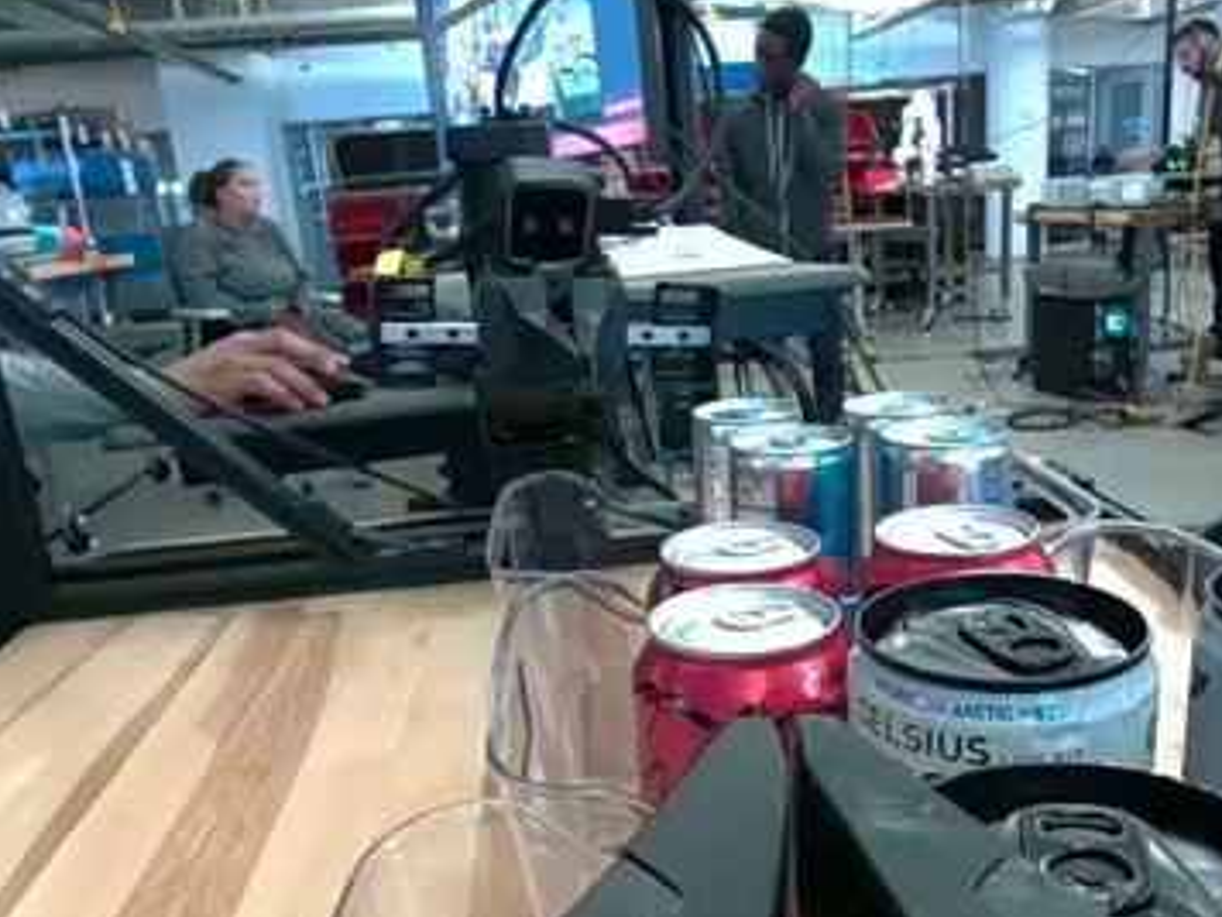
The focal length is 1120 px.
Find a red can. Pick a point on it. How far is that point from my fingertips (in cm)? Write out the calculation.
Where the fingertips would meet: pixel (780, 767), depth ≈ 10.9 cm
Red can: pixel (935, 540), depth ≈ 36.5 cm
Forward = object depth − fingertip depth = 36.5 − 10.9 = 25.6 cm
Right of the fingertips ≈ 7.5 cm
Down from the fingertips ≈ -3.0 cm
Total distance = √(forward² + right² + down²) = √(25.6² + 7.5² + (-3.0)²) = 26.8 cm
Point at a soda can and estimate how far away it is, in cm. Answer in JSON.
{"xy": [712, 451], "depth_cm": 52.1}
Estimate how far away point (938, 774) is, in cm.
19.8
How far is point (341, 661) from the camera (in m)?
0.640
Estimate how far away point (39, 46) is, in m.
4.498
